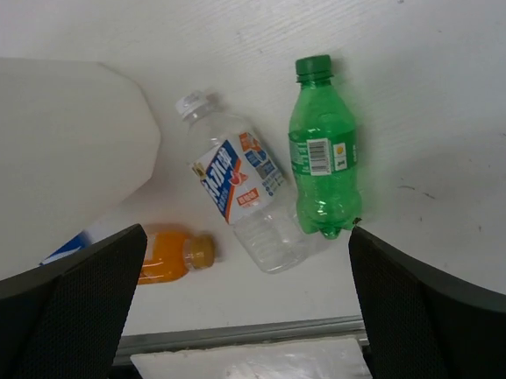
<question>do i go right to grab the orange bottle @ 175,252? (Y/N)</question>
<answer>N</answer>
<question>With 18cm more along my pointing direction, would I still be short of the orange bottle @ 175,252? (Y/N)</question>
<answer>N</answer>
